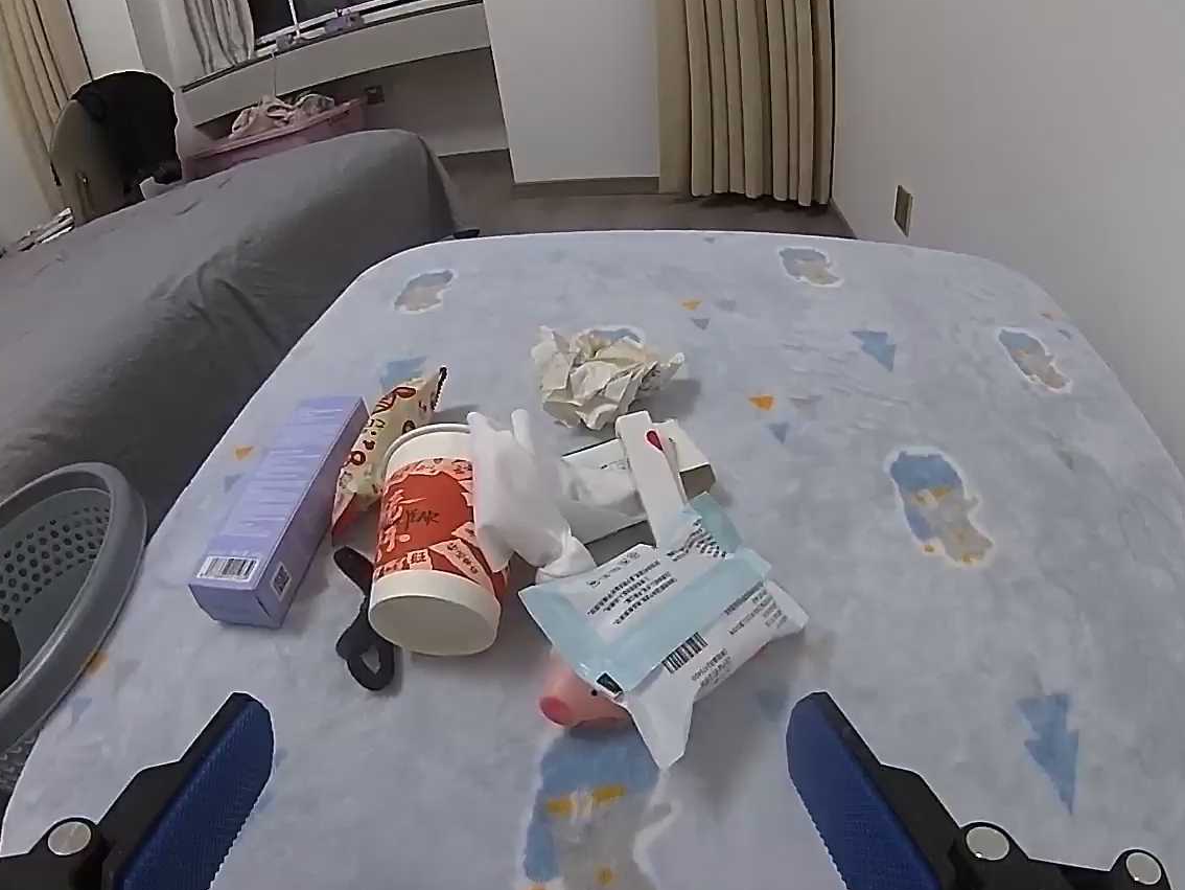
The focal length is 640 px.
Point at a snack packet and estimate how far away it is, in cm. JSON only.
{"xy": [408, 408], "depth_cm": 35.5}
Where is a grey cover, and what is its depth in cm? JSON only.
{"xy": [117, 342], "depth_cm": 59.8}
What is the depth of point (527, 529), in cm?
25.1
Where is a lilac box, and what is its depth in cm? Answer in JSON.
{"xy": [274, 526], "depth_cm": 30.2}
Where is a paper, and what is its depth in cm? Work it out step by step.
Location: (593, 374)
Endpoints: (539, 377), (663, 382)
Size in pixels = sqrt((663 - 539)**2 + (382 - 377)**2) = 124 px
Real size ~ 7.2 cm
Distance from the camera = focal length * real size / size in pixels = 640 * 7.2 / 124 = 37.2 cm
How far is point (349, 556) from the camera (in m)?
0.296
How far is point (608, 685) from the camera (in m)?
0.199
